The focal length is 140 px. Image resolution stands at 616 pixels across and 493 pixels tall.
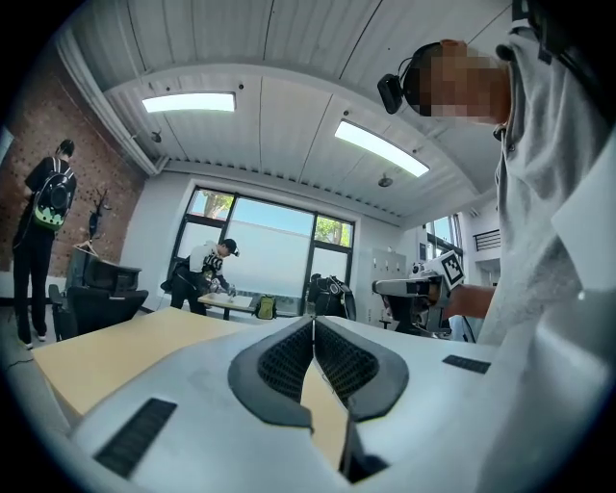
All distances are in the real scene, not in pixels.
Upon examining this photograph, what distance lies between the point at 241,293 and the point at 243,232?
3.773 feet

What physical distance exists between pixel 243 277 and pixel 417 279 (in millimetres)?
2773

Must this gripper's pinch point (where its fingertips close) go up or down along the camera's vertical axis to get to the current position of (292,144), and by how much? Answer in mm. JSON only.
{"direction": "up", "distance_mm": 1444}

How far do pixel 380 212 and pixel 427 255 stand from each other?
2107 mm

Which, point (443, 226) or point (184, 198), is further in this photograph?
point (443, 226)

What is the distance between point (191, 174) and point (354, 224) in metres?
3.578

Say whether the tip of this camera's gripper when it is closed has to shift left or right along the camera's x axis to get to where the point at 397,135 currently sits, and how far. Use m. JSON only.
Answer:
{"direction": "right", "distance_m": 0.998}

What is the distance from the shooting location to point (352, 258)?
120.66 inches

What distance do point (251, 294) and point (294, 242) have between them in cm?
129.1

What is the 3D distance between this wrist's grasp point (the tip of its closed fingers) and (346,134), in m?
1.571

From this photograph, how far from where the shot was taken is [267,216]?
2832 millimetres

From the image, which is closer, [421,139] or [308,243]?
[421,139]

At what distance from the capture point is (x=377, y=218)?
10.022 ft

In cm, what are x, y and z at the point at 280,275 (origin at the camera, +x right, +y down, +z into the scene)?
(-58.3, 57.6, 272.1)

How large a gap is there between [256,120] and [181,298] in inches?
91.74

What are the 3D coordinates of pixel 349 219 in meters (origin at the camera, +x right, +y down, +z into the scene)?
(0.864, -0.598, 3.154)

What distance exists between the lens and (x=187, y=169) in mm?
2068

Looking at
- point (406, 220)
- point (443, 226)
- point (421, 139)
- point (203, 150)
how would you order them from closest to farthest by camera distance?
point (421, 139)
point (203, 150)
point (406, 220)
point (443, 226)

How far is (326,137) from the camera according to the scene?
1576 millimetres

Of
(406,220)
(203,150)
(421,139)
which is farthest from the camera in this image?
(406,220)

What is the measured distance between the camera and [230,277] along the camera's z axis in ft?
8.061

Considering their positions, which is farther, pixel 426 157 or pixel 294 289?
pixel 294 289

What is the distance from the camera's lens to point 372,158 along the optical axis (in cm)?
177.1

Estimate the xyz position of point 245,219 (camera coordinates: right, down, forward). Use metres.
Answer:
(-1.283, -0.529, 2.704)

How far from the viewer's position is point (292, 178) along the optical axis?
8.242 feet

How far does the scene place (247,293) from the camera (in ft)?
8.239

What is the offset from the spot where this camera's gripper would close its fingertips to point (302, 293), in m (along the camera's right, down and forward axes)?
(-0.171, 0.877, 2.661)
